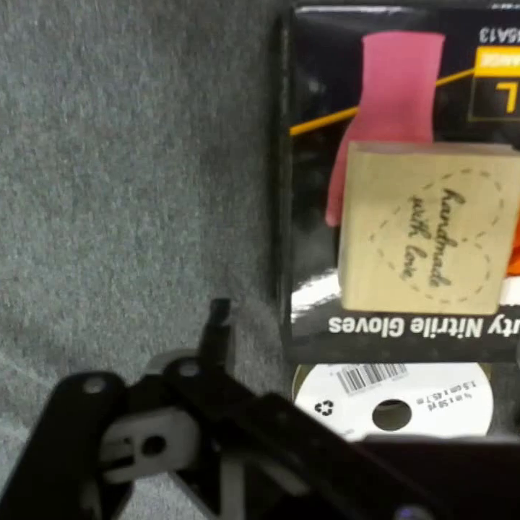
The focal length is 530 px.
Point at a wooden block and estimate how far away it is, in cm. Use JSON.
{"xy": [432, 193], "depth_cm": 16.0}
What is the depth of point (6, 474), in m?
0.309
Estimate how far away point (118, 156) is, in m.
0.238
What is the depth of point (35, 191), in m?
0.244
